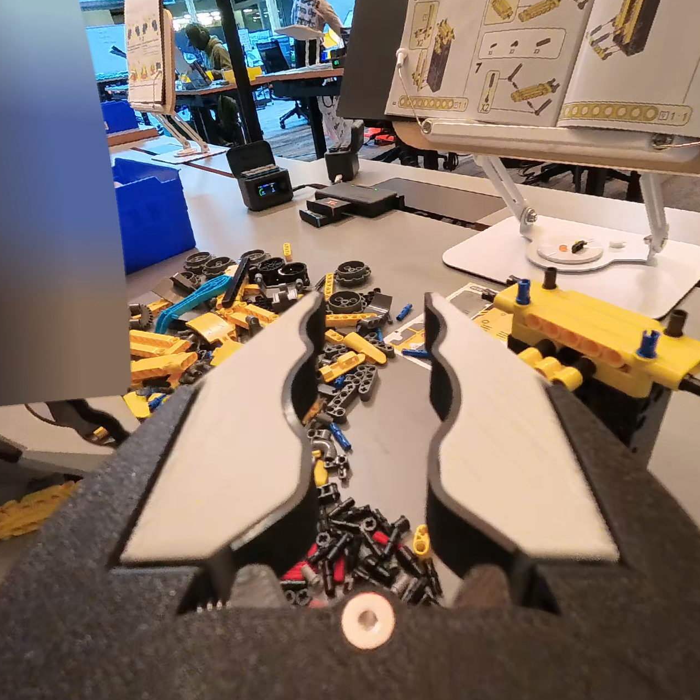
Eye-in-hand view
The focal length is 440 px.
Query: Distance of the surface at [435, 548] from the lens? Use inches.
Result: 3.2 in
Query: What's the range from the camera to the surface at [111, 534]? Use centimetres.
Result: 6.9 cm
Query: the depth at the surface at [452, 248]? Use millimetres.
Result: 504 mm
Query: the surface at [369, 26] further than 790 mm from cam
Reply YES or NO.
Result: NO
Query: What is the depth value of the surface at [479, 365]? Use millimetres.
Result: 100 mm
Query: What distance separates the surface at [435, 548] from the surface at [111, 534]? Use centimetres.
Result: 5.3 cm
